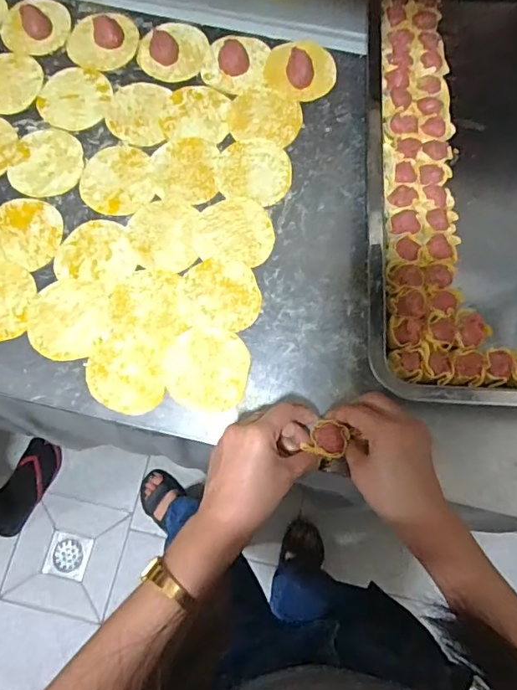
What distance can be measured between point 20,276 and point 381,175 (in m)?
0.377

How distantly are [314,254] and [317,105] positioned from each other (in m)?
0.187

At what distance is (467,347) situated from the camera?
1.535ft

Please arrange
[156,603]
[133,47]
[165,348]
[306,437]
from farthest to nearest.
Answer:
[133,47] → [165,348] → [306,437] → [156,603]

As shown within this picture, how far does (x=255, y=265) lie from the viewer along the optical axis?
20.61 inches

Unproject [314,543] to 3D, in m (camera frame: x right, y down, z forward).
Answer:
(0.127, 0.445, 1.137)

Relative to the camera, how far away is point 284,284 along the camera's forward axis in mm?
517

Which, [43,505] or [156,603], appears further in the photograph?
[43,505]

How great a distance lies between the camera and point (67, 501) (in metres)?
1.219

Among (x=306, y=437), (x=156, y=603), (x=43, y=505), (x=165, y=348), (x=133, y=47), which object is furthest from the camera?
(x=43, y=505)

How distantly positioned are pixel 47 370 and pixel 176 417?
0.135m

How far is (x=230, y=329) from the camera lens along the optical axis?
50.3 cm

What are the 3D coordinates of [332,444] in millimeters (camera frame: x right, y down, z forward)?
(64, 86, 440)

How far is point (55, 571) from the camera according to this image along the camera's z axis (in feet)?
3.888

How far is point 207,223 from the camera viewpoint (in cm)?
53.4

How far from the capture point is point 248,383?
0.488 meters

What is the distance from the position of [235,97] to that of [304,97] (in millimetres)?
79

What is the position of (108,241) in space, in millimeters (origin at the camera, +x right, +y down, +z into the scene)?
(-157, -108, 529)

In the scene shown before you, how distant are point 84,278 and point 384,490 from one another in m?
0.351

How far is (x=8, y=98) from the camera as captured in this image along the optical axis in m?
0.571

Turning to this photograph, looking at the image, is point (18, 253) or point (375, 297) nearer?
point (375, 297)

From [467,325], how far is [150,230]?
330 millimetres
